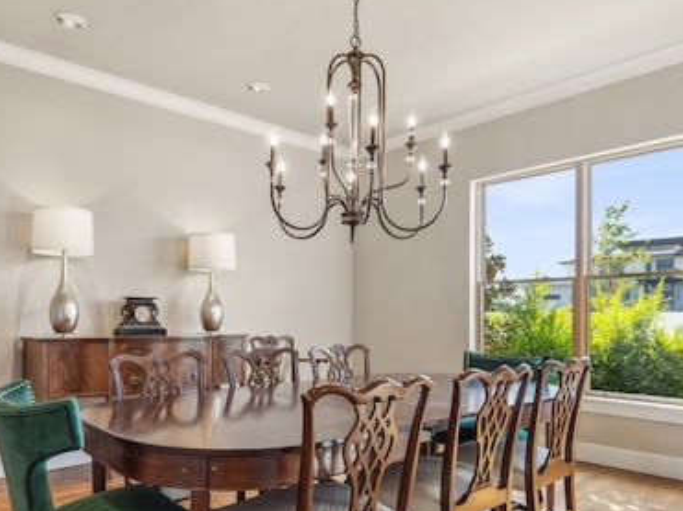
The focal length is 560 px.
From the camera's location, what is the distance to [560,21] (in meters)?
3.86

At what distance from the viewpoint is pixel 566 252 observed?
16.2 feet

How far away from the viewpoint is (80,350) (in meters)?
3.71

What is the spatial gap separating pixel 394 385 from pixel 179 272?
11.5 ft

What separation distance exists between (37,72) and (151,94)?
0.90 meters

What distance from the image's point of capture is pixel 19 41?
3890mm

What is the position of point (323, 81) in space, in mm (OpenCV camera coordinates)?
(-167, -1380, 4699)

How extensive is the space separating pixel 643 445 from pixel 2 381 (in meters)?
4.68

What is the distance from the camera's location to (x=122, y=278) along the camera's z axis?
4.45m

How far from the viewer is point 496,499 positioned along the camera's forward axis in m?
2.28

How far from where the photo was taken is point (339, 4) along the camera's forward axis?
354cm

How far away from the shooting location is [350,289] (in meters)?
6.40

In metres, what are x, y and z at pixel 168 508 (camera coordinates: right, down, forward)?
(-0.61, 0.89, 1.86)

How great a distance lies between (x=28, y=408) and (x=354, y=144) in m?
1.72

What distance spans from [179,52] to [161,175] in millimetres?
1103

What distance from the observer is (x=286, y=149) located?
19.3 ft

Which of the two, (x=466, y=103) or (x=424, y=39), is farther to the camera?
(x=466, y=103)

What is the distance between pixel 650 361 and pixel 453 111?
8.86 feet

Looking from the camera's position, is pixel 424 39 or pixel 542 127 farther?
pixel 542 127

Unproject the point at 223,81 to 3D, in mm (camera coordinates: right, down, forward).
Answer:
(-962, -1379, 4626)
